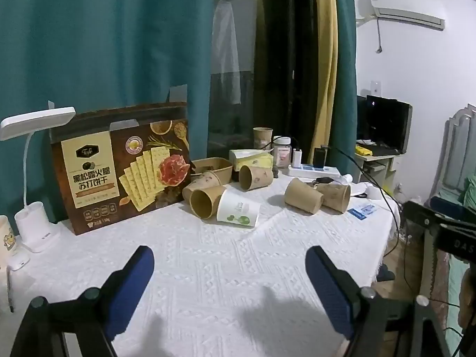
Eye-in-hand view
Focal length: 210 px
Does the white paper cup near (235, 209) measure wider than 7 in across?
no
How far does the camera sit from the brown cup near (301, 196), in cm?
approx. 49.2 cm
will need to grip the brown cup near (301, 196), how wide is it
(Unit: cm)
approx. 6.0 cm
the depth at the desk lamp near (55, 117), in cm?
approx. 25.5 cm
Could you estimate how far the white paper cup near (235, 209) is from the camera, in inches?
approx. 17.2 in
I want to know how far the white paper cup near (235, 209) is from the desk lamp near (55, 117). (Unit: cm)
approx. 38.7 cm
